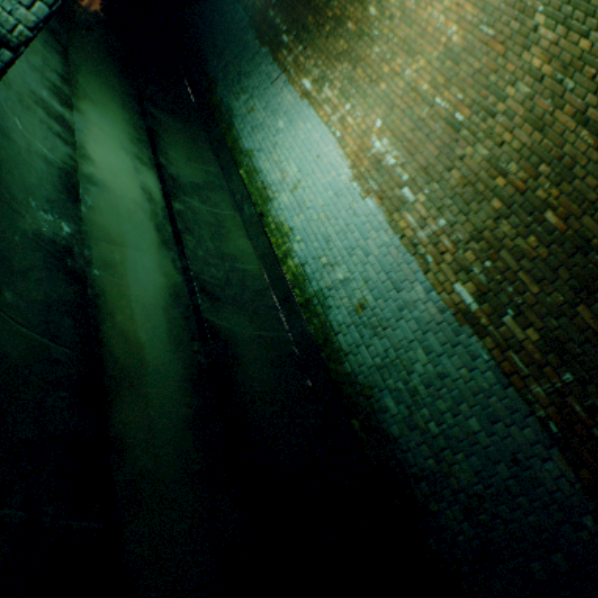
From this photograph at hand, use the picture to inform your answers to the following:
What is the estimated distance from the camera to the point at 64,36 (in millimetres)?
7440

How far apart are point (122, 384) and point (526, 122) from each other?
483 cm

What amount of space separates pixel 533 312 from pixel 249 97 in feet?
22.1

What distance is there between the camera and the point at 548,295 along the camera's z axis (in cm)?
519

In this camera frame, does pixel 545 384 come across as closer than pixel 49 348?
No

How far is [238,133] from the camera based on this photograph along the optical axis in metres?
9.30

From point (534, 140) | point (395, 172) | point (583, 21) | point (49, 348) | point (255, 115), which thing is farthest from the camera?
point (255, 115)

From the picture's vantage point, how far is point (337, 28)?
8510 mm

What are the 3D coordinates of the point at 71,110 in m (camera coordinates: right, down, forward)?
(-2.93, -2.42, 6.04)

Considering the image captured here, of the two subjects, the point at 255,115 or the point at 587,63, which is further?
the point at 255,115

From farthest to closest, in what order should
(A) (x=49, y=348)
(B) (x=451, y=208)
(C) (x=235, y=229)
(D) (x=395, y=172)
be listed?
(C) (x=235, y=229)
(D) (x=395, y=172)
(B) (x=451, y=208)
(A) (x=49, y=348)

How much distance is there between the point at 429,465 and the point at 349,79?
19.2ft

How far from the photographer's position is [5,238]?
11.4 ft

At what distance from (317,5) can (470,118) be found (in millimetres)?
4648

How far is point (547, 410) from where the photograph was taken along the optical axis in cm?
489

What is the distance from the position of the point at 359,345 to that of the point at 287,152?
148 inches

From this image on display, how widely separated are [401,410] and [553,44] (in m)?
3.91

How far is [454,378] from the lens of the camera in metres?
5.46

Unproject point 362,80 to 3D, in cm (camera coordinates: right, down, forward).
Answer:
(93, -336, 778)

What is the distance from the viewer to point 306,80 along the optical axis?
8707 millimetres

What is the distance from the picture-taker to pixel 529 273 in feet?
17.6

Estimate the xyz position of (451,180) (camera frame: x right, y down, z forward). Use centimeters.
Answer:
(179, -143, 626)

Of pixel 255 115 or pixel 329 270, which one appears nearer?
pixel 329 270
